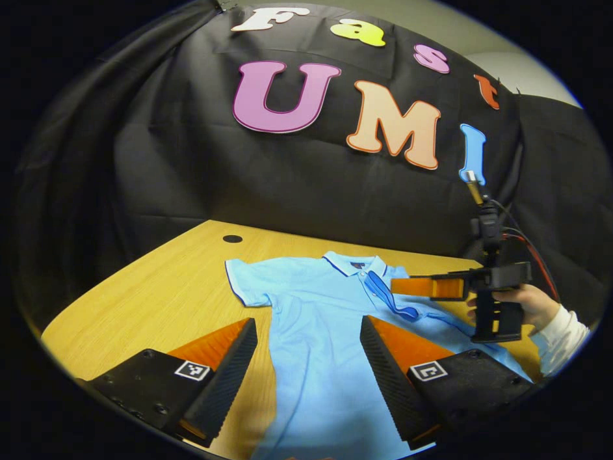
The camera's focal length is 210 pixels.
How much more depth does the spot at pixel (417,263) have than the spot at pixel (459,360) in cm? 51.0
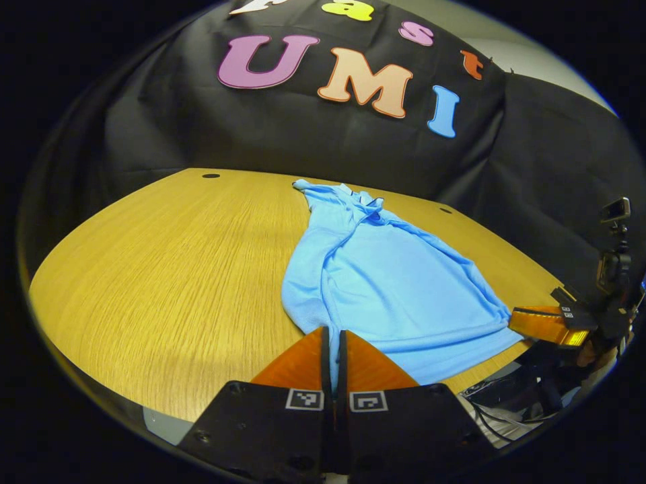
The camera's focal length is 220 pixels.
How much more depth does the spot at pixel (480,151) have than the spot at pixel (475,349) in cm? 55.6
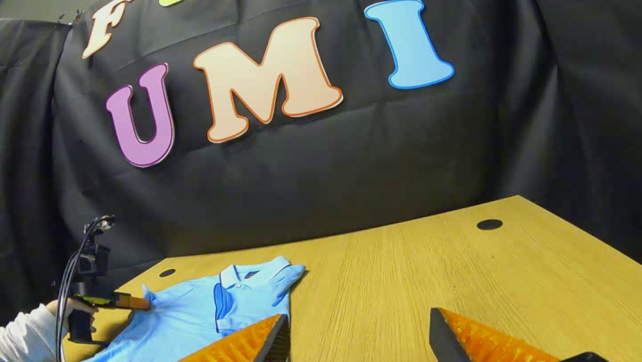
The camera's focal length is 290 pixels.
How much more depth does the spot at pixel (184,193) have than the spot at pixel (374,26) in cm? 12.0
